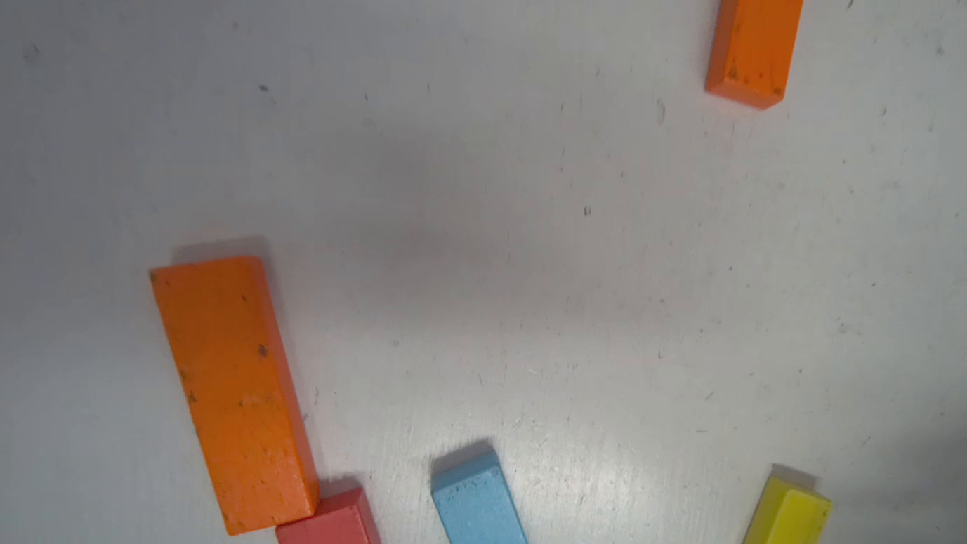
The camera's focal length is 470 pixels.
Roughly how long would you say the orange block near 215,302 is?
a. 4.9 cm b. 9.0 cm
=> b. 9.0 cm
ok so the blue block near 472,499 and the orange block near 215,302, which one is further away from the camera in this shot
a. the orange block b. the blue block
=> b. the blue block
